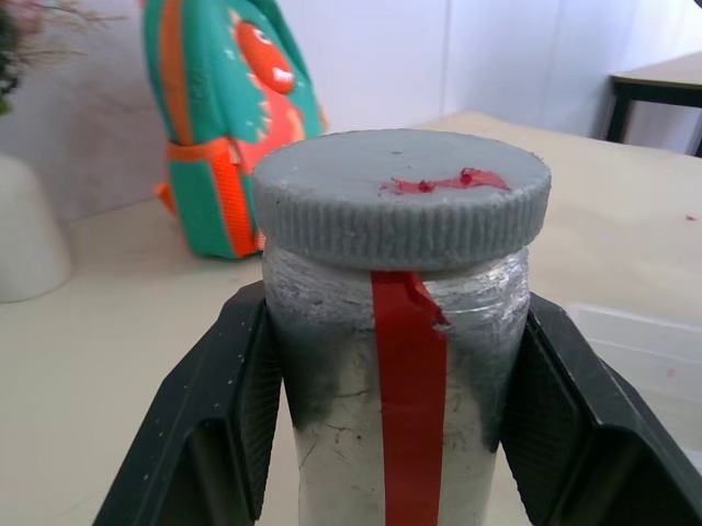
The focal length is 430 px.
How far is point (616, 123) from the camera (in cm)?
108.3
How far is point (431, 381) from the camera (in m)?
0.065
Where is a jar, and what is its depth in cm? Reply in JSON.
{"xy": [398, 230], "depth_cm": 5.6}
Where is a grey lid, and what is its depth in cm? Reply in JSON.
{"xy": [330, 203], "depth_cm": 5.7}
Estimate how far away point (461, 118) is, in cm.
82.8
